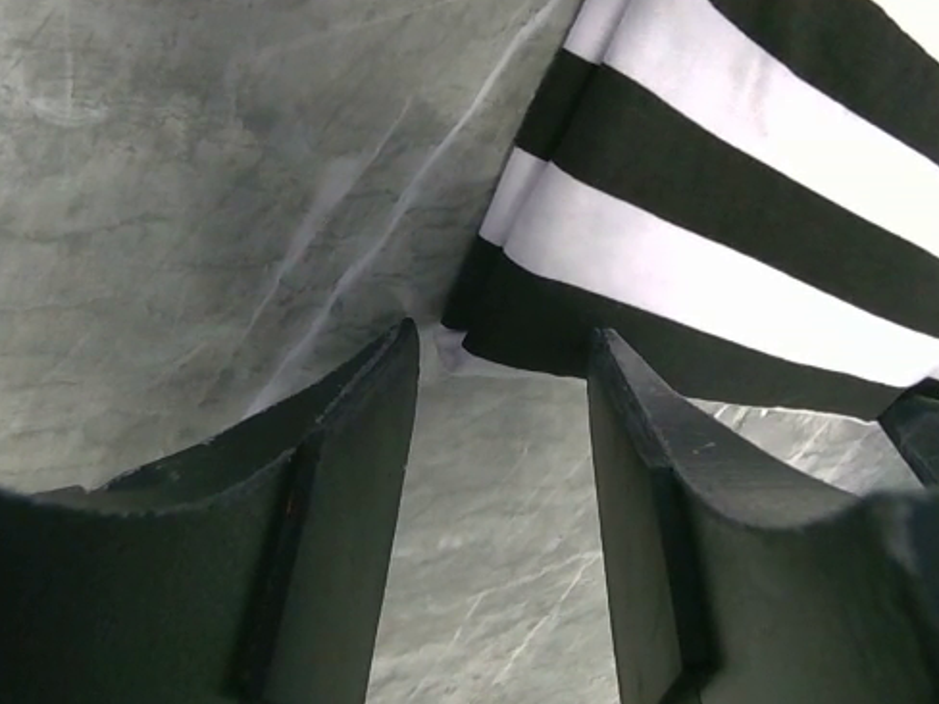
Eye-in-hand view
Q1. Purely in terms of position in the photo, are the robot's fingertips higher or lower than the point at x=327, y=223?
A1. The robot's fingertips are lower in the photo.

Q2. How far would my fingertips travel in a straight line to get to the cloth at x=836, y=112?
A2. Distance is 9.0cm.

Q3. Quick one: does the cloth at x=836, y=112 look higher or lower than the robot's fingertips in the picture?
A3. In the picture, the cloth at x=836, y=112 appears higher than the robot's fingertips.

